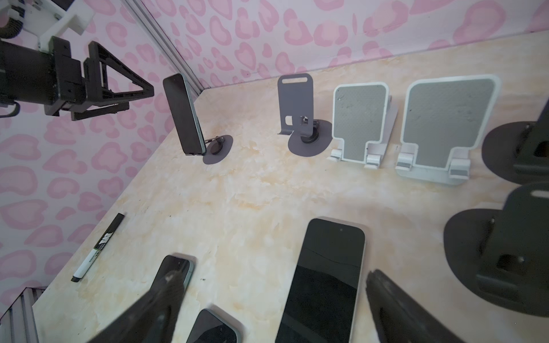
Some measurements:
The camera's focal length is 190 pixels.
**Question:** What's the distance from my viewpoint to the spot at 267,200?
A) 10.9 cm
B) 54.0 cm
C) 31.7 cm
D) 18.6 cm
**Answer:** C

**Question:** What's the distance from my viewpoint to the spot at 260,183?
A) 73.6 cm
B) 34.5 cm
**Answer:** B

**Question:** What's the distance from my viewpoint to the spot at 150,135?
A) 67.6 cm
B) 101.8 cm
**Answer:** A

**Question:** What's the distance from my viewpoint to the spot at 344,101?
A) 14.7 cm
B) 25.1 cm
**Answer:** B

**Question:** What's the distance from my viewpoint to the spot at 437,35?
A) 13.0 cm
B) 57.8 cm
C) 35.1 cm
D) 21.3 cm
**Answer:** C

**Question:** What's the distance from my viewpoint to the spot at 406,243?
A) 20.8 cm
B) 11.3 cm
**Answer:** A

